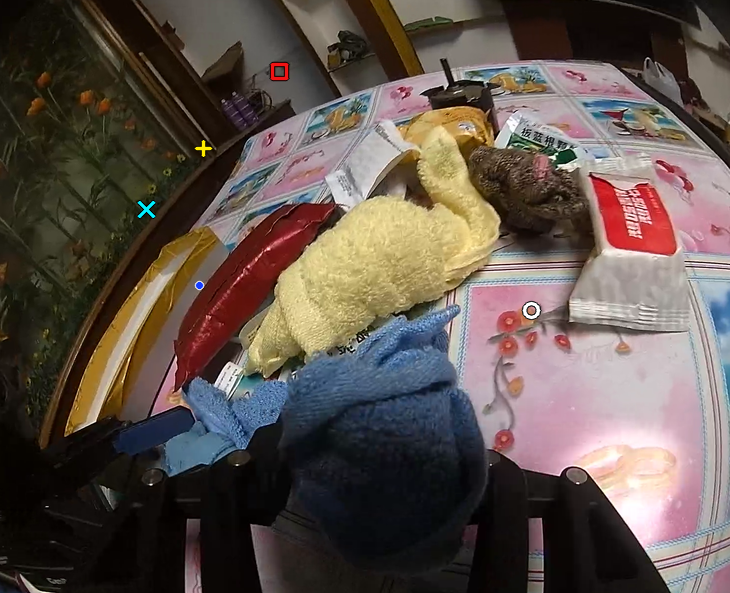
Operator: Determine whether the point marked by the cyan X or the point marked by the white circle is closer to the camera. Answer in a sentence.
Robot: Looking at the point marked by the cyan X and the point marked by the white circle, what sits nearer the lens is the point marked by the white circle.
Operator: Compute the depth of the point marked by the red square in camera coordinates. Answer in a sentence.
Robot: The range from the camera to the point marked by the red square is 133.1 centimetres.
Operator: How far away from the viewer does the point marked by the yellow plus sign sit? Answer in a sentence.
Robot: The camera's distance to the point marked by the yellow plus sign comes out to 119.5 centimetres.
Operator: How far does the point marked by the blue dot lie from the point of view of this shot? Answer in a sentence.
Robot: The z-distance from the camera to the point marked by the blue dot is 29.5 centimetres.
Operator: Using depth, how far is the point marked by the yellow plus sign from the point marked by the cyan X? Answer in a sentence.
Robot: The distance of the point marked by the yellow plus sign from the point marked by the cyan X is about 42.2 centimetres.
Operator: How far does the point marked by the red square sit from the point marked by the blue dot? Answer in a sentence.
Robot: The segment joining the point marked by the blue dot and the point marked by the red square has a length of 166.1 centimetres.
